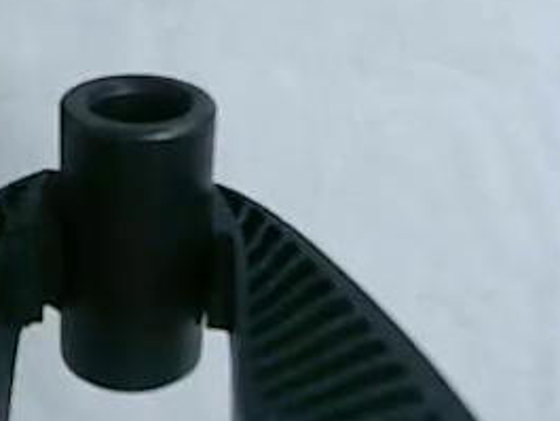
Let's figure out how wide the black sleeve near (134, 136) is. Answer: 2 cm wide.
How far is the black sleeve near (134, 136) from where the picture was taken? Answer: That's 12 cm.
